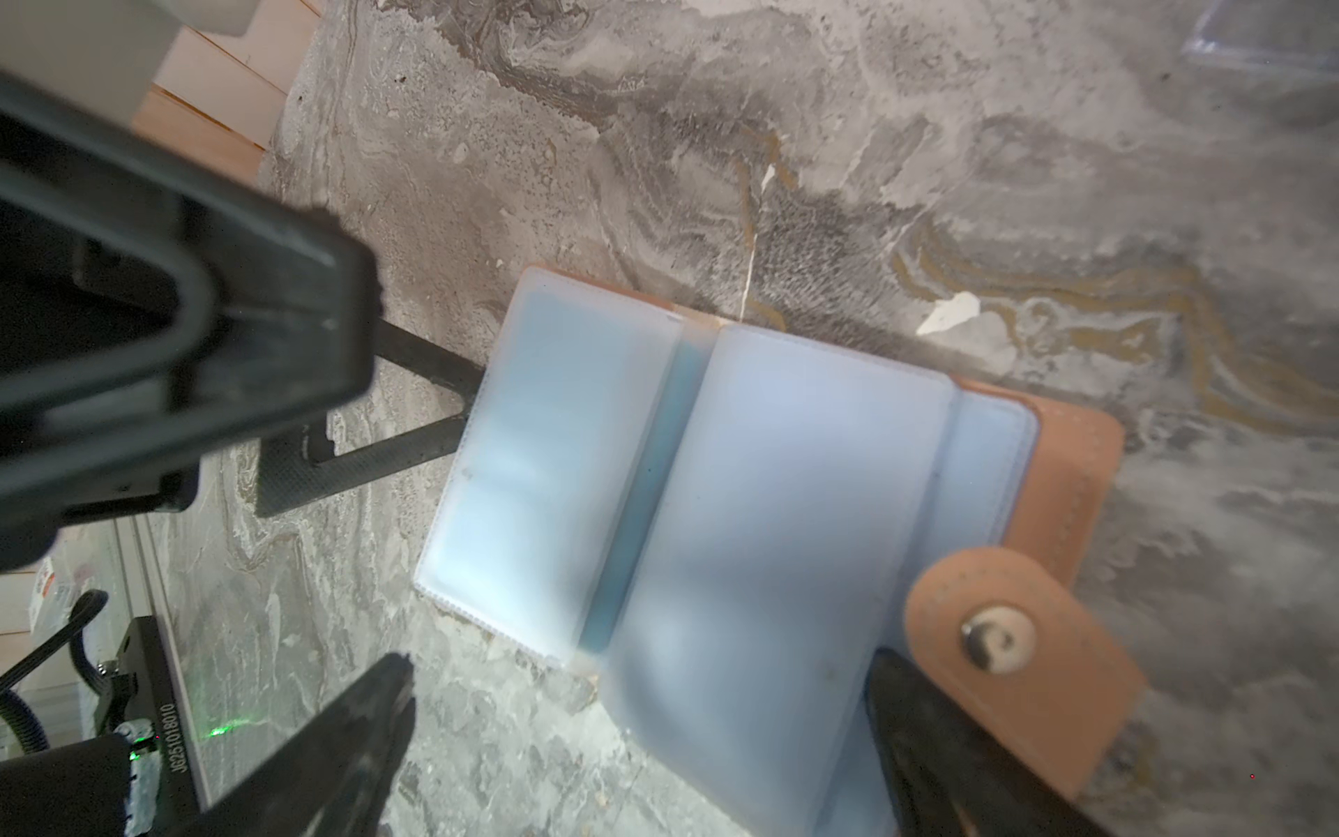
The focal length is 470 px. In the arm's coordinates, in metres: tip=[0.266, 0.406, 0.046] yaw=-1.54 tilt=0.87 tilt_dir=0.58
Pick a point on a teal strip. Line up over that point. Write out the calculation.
Teal strip: at (638, 493)
Where the gripper would land: (667, 669)
Gap right in the image ≈ -0.008 m
Gap up in the image ≈ 0.035 m
Image right, in the arm's axes = (cos(yaw), sin(yaw)) = (cos(-1.54), sin(-1.54)) = (0.031, -1.000)
Image up, in the arm's axes = (-sin(yaw), cos(yaw)) = (1.000, 0.031)
Move = gap right × image right + gap up × image up = -0.008 × (0.031, -1.000) + 0.035 × (1.000, 0.031) = (0.035, 0.009) m
Target = tip + move = (0.266, 0.406) + (0.035, 0.009) = (0.301, 0.415) m
Length of the move = √(0.035² + 0.009²) = 0.036 m
Lined up to begin with (within 0.02 m)? 0.036 ≥ 0.02, so no
